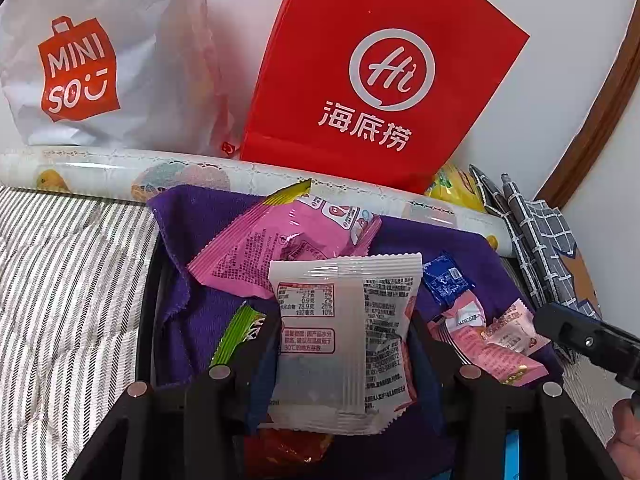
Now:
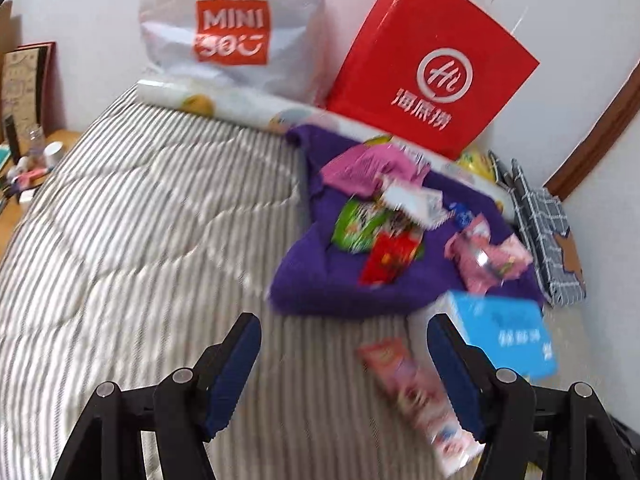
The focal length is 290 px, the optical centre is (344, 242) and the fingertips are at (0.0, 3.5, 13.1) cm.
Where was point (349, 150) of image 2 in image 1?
[234, 224]
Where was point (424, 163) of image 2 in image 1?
[365, 221]
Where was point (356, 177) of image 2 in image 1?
[243, 271]
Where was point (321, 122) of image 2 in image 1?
[203, 177]
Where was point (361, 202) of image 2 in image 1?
[259, 308]
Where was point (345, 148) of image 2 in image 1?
[230, 219]
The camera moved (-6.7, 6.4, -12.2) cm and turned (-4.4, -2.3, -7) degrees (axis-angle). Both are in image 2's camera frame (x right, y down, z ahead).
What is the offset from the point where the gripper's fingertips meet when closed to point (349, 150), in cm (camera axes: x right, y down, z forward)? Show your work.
Same point in image 1: (234, 224)
Lens distortion: small
With the camera's turn undone = (234, 224) rotated by (4.4, 2.3, 7) degrees = (250, 189)
Disparity in x = 250 − 349 = -99 px
Pixels from centre = 250 − 344 = -94 px
Depth = (focal length × move right − pixels from centre × move ahead) / disparity = (290 × (-6.7) − (-94) × (-12.2)) / (-99) = (-1943 − 1146.8) / (-99) = -3089.8 / (-99) = 31.2 cm
Right of the camera ≈ 0.6 cm
Down from the camera ≈ -10.3 cm
Offset = (right, down, depth) − fingertips = (0.6, -10.3, 31.2) − (0.0, 3.5, 13.1) = (0.6, -13.8, 18.1) cm
Would the fingertips close on that exact spot? no
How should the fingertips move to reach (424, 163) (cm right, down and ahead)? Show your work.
Same point in image 1: (365, 221)
Lens distortion: too large to triangulate
Depth by eye ≈ 31.3 cm
Right of the camera ≈ 9.2 cm
Down from the camera ≈ -9.1 cm
Offset = (right, down, depth) − fingertips = (9.2, -9.1, 31.3) − (0.0, 3.5, 13.1) = (9.2, -12.6, 18.2) cm
Would the fingertips close on that exact spot? no
